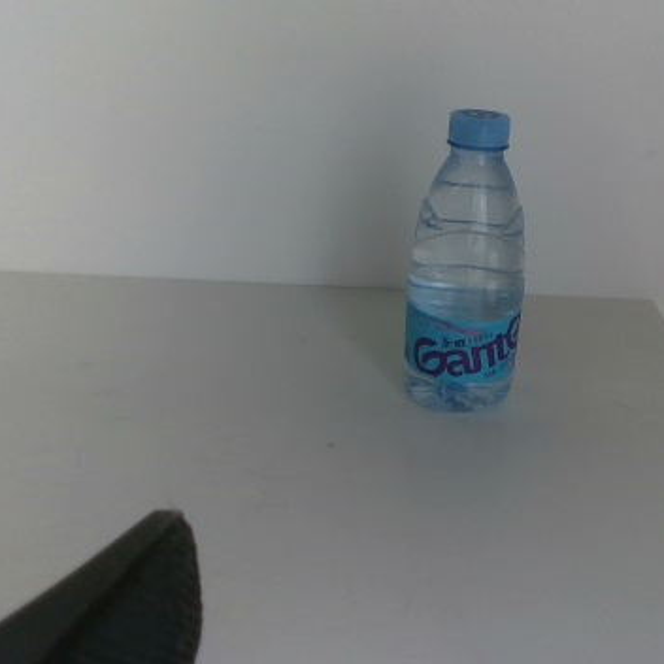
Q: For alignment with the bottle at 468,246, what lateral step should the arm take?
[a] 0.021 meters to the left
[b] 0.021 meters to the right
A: b
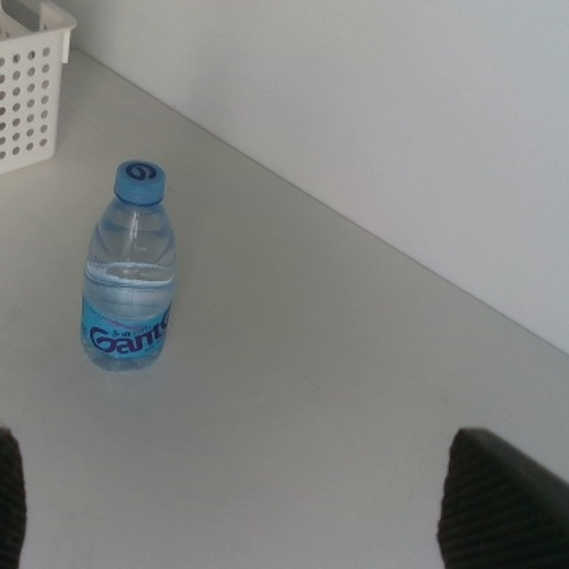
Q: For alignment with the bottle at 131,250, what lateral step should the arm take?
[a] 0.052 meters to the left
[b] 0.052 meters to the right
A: a
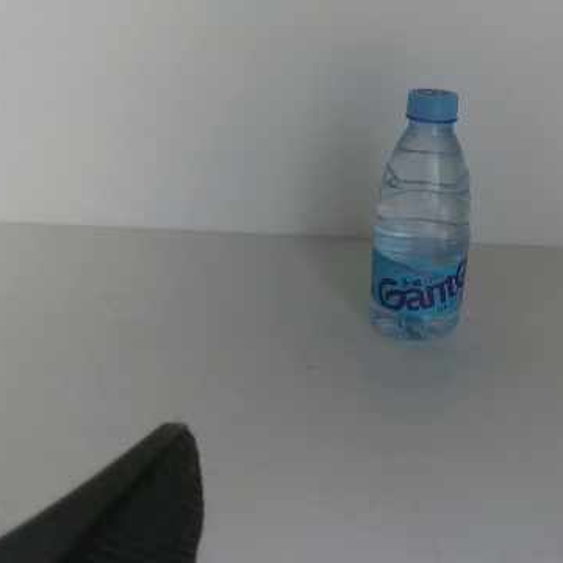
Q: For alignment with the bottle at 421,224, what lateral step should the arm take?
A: 0.019 meters to the right
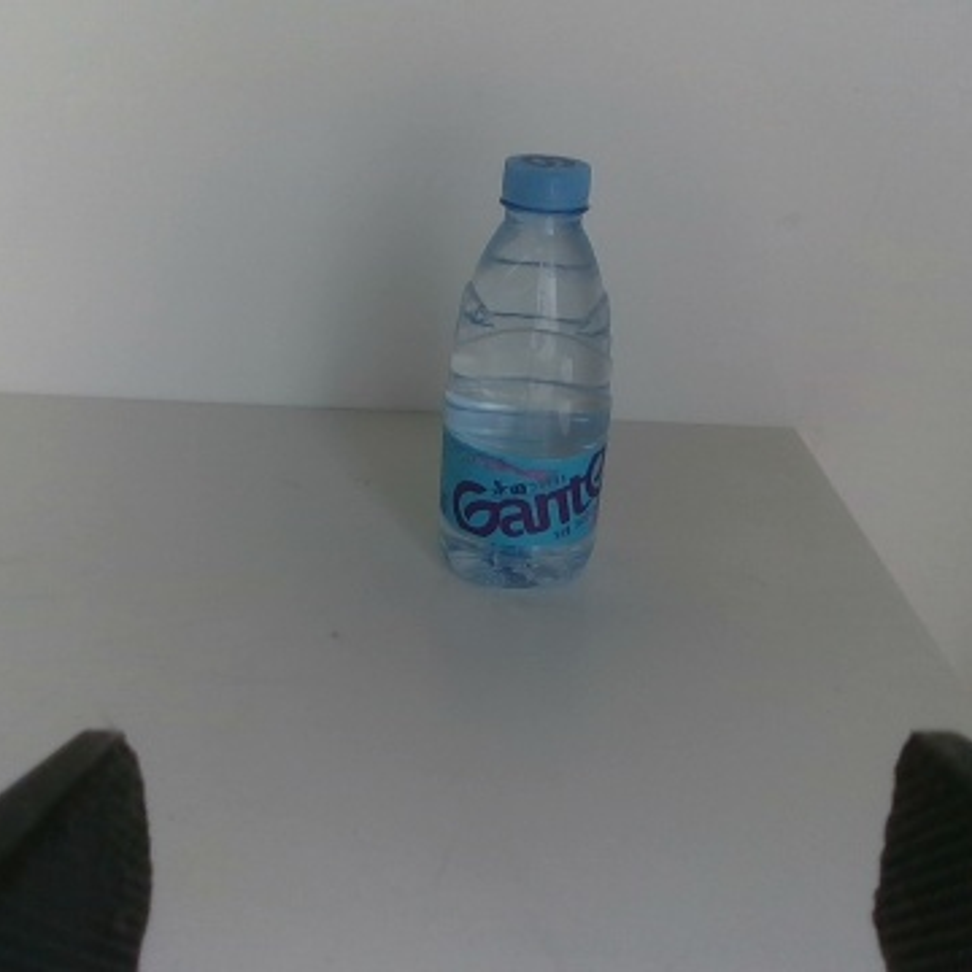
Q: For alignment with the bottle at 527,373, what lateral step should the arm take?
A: 0.019 meters to the right
